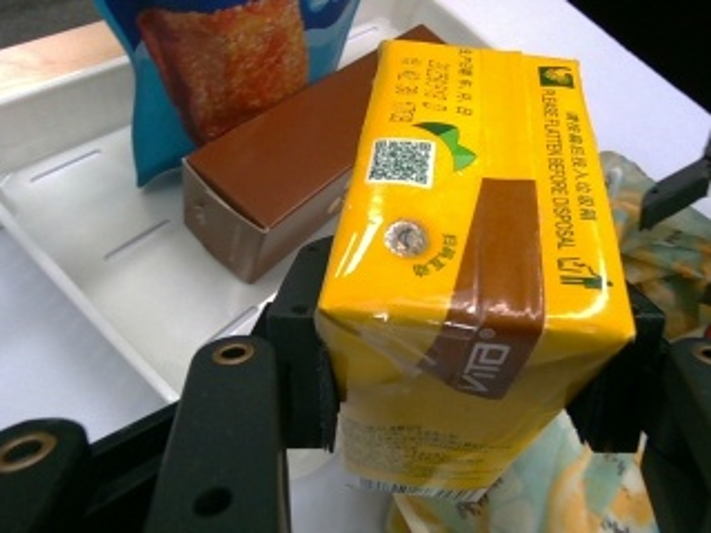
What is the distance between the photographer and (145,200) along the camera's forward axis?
0.256 meters

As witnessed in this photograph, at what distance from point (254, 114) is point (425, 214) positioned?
0.187 metres

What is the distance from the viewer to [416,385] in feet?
0.254

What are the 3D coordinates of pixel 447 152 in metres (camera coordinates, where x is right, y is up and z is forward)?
(0.016, 0.019, 0.080)

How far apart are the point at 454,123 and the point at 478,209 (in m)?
0.020

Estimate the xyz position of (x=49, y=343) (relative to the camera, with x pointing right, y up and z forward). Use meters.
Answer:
(-0.130, -0.033, 0.215)

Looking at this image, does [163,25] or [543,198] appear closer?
[543,198]

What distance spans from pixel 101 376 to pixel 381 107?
0.186m

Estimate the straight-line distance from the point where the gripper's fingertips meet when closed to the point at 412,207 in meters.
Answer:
0.040

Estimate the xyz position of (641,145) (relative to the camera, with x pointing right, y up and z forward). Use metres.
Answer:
(0.253, 0.107, 0.406)

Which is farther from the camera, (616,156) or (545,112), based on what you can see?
(616,156)

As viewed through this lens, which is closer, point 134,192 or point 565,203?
point 565,203

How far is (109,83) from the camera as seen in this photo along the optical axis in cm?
25.1

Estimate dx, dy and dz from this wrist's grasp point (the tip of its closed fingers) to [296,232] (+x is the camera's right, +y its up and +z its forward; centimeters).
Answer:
(-4.7, 1.9, 12.8)

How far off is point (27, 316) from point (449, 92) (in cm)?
21.2

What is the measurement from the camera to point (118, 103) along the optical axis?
0.865 feet

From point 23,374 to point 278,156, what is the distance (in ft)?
0.455

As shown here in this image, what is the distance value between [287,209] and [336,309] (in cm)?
15.0

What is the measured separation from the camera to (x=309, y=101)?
0.793ft

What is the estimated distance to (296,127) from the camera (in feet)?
0.758

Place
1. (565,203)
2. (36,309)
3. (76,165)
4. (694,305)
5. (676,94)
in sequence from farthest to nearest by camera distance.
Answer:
1. (676,94)
2. (694,305)
3. (76,165)
4. (36,309)
5. (565,203)

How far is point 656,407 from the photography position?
2.71 inches

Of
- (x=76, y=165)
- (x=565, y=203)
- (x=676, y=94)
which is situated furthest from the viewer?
(x=676, y=94)

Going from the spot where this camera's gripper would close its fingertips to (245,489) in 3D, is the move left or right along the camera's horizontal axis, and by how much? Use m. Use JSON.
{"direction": "left", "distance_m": 0.030}

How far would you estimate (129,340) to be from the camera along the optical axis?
0.724ft

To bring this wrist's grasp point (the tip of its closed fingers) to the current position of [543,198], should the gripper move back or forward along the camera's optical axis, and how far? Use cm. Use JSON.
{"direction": "back", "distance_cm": 3.5}

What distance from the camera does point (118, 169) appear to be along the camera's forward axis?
261 millimetres
